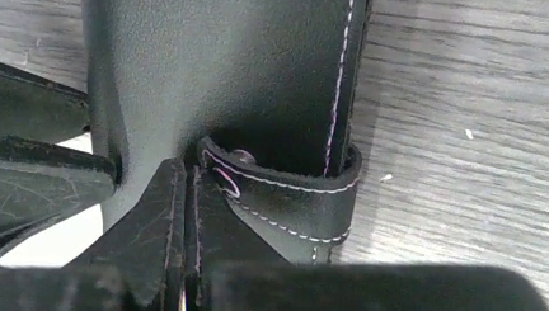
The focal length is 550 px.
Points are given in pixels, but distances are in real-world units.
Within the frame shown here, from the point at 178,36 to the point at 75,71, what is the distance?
2.23 inches

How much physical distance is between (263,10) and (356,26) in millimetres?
21

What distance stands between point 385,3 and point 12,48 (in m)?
0.126

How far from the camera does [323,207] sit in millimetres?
135

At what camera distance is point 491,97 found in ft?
0.416

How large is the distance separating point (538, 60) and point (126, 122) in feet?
0.332

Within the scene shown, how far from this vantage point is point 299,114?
13.1 centimetres

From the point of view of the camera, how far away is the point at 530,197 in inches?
5.34

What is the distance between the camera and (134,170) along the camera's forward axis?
0.159m

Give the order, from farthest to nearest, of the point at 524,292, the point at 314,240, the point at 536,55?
the point at 314,240 → the point at 536,55 → the point at 524,292

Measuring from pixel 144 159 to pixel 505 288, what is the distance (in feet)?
0.425

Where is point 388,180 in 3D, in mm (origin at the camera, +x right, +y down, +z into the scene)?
(29, 6, 148)

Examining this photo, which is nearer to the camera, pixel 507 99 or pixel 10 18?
pixel 507 99

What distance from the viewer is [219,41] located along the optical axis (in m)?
0.129

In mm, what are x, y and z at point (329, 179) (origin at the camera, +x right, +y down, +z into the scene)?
(13, 6, 135)

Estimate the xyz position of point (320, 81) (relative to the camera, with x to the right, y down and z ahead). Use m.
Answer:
(0.010, -0.017, 0.125)

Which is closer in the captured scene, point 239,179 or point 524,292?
point 524,292

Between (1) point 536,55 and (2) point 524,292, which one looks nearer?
(2) point 524,292

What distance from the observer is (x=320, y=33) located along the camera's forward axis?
12.0cm

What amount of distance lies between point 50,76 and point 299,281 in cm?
16.5

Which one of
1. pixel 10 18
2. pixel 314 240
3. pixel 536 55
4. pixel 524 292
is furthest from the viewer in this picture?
pixel 10 18

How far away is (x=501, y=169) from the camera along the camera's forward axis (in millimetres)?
135

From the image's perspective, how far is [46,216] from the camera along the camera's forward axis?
0.151 meters
